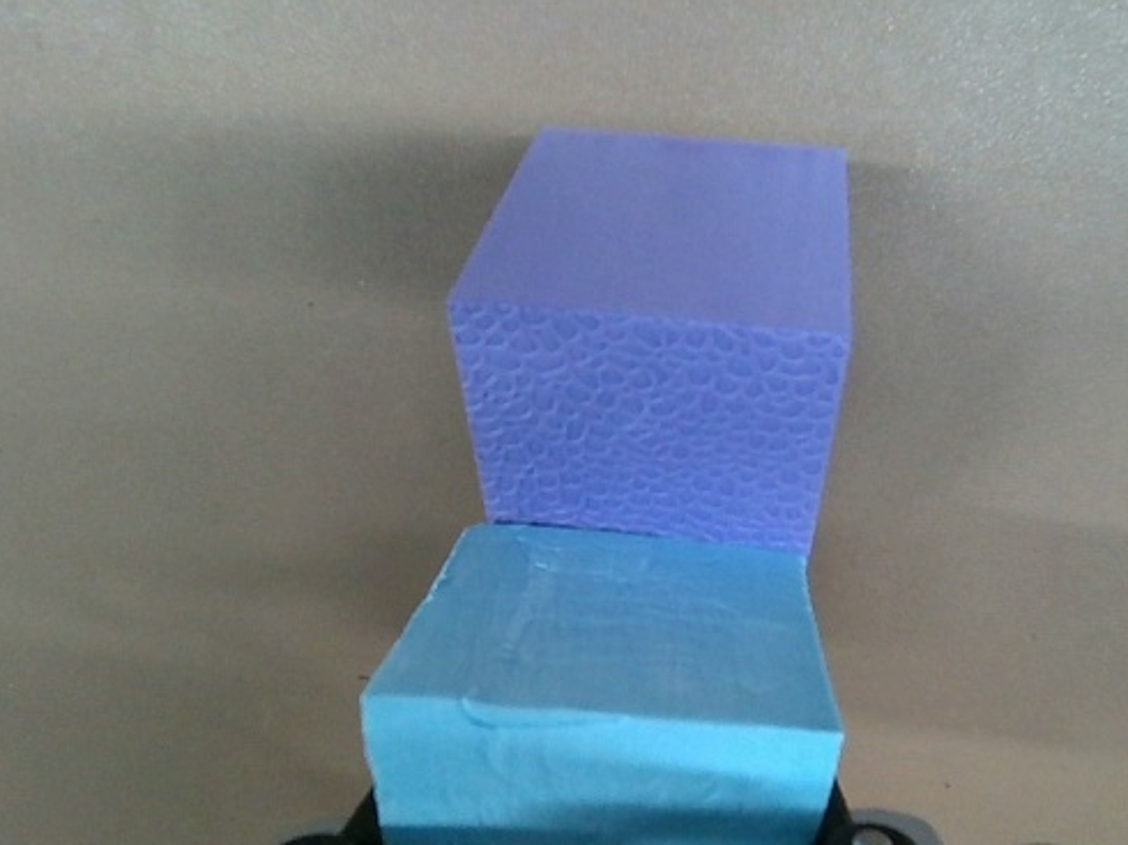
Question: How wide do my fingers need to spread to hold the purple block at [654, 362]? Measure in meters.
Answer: My estimate is 0.057m.

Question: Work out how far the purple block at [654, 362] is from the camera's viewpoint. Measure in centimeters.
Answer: The purple block at [654, 362] sits about 12.7cm away.

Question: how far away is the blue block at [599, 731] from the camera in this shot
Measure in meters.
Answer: I'd estimate 0.109m.

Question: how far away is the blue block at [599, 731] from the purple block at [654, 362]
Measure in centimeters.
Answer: About 5.1cm.

